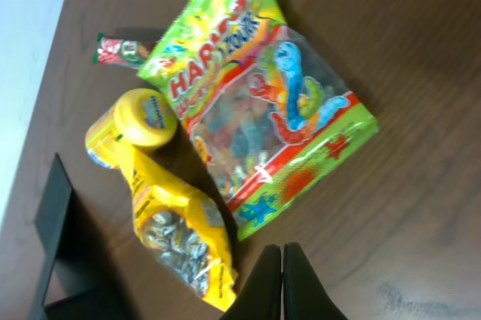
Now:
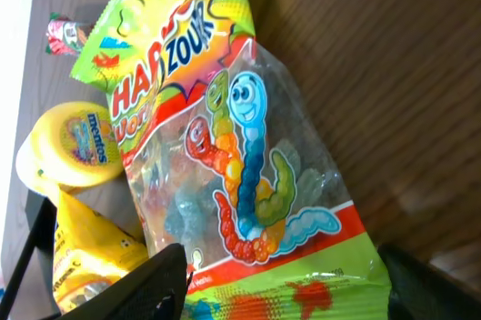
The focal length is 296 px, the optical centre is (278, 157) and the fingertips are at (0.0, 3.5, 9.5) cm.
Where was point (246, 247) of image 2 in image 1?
[297, 134]
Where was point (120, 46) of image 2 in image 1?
[177, 50]
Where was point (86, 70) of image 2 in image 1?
[149, 71]
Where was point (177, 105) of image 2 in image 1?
[237, 72]
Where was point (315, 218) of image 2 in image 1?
[336, 102]
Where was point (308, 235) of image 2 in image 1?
[333, 112]
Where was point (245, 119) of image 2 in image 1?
[287, 67]
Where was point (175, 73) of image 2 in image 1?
[232, 54]
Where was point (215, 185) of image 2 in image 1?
[270, 110]
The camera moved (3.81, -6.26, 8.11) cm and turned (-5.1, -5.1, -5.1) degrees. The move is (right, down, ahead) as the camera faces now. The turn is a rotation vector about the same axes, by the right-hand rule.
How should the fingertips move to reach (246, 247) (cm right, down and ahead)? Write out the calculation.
Same point in image 1: (297, 134)
Lens distortion: small
Corrected for the turn = (297, 134) rotated by (5.1, 5.1, 5.1) degrees = (327, 110)
Shift in y = 110 − 247 = -137 px
Pixels from centre = 110 − 157 = -47 px
Depth = (focal length × move down − pixels from centre × move ahead) / shift = (296 × (-6.26) − (-47) × 8.11) / (-137) = (-1852.96 − (-381.17)) / (-137) = -1471.79 / (-137) = 10.7 cm
Right of the camera = (x − centre x) × depth / focal length = (246 − 278) × 10.7 / 296 = -1.2 cm
Down from the camera = (y − centre y) × depth / focal length = (247 − 157) × 10.7 / 296 = 3.3 cm
Offset = (right, down, depth) − fingertips = (-1.2, 3.3, 10.7) − (0.0, 3.5, 9.5) = (-1.2, -0.2, 1.2) cm
Would the fingertips close on that exact spot? maybe
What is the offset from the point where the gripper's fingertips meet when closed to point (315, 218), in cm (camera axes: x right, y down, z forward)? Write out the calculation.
Same point in image 1: (336, 102)
Lens distortion: small
Corrected for the turn = (336, 102) rotated by (5.1, 5.1, 5.1) degrees = (372, 80)
Shift in y = 80 − 218 = -138 px
Pixels from centre = 80 − 157 = -77 px
Depth = (focal length × move down − pixels from centre × move ahead) / shift = (296 × (-6.26) − (-77) × 8.11) / (-138) = (-1852.96 − (-624.47)) / (-138) = -1228.49 / (-138) = 8.9 cm
Right of the camera = (x − centre x) × depth / focal length = (315 − 278) × 8.9 / 296 = 1.1 cm
Down from the camera = (y − centre y) × depth / focal length = (218 − 157) × 8.9 / 296 = 1.8 cm
Offset = (right, down, depth) − fingertips = (1.1, 1.8, 8.9) − (0.0, 3.5, 9.5) = (1.1, -1.7, -0.6) cm
Would the fingertips close on that exact spot? maybe
